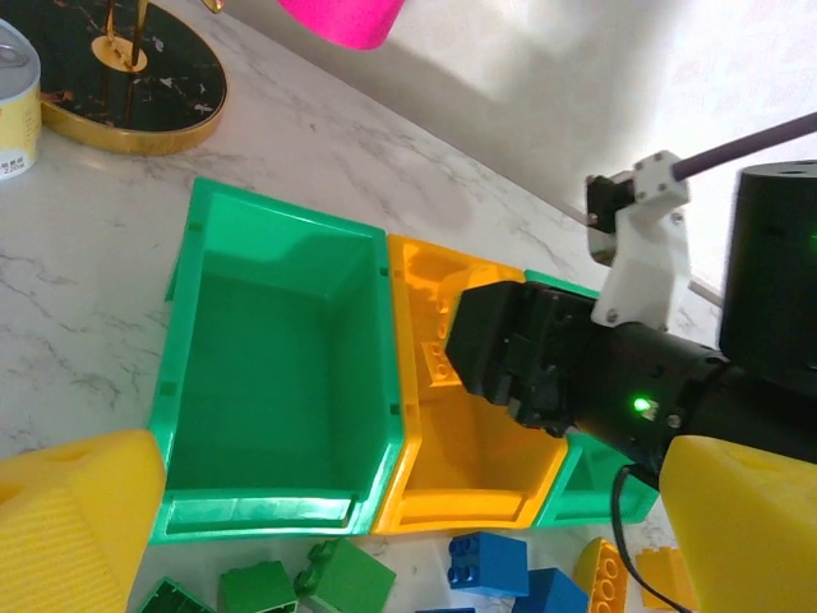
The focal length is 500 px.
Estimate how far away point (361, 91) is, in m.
0.55
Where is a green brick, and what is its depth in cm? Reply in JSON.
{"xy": [259, 588], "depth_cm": 24.6}
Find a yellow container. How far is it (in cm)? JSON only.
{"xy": [472, 469], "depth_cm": 36.8}
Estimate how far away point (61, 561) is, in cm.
7.1
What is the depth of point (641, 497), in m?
0.38
